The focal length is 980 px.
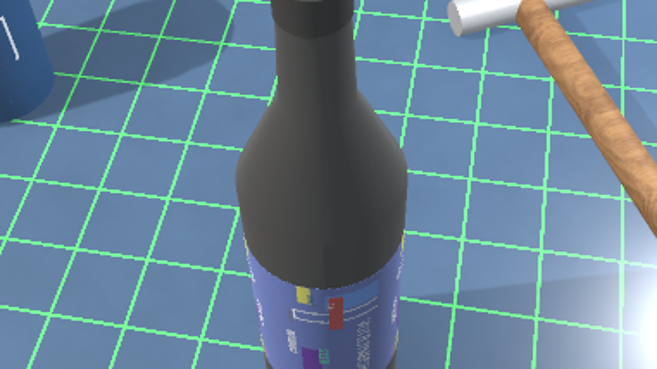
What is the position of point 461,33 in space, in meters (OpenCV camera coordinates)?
(0.098, -0.111, 0.726)

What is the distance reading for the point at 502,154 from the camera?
671 mm

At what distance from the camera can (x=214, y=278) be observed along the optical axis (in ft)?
2.026

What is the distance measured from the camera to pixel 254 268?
0.458 m

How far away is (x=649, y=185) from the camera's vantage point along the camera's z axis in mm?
622

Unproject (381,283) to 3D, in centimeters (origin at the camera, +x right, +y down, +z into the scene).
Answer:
(2.5, 4.6, 45.5)

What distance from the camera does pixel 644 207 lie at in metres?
0.622

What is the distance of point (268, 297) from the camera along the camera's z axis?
466mm

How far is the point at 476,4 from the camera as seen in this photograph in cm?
72.1

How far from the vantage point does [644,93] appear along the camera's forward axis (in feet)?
2.296
